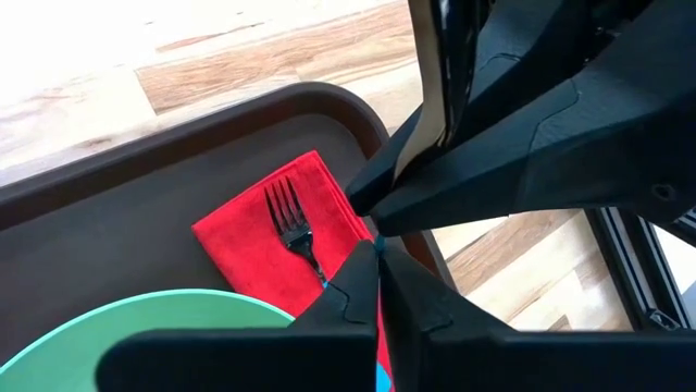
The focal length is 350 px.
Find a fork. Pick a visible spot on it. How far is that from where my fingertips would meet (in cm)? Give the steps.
Where the fingertips would meet: at (383, 260), depth ~ 11.0 cm
Fork: at (290, 222), depth ~ 28.5 cm
Forward = object depth - fingertip depth = 28.5 - 11.0 = 17.5 cm
Right of the fingertips ~ -5.8 cm
Down from the fingertips ~ 0.0 cm
Distance = sqrt(forward**2 + right**2 + down**2) = sqrt(17.5**2 + (-5.8)**2 + 0.0**2) = 18.4 cm
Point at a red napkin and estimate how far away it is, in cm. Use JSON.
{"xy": [256, 245], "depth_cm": 27.5}
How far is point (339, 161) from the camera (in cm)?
31.0
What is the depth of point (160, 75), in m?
0.267
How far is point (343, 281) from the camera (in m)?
0.078
